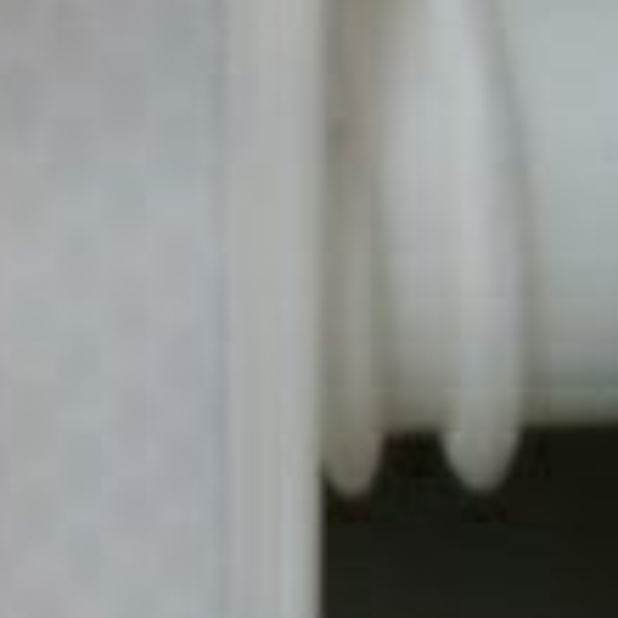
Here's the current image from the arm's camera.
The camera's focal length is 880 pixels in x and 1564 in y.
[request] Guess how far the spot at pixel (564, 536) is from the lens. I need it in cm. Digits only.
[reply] 11.2
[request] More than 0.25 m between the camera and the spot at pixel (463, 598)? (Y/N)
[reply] N.
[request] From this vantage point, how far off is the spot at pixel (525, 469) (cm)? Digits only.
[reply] 11.0
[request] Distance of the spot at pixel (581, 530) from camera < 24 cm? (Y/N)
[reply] Y.
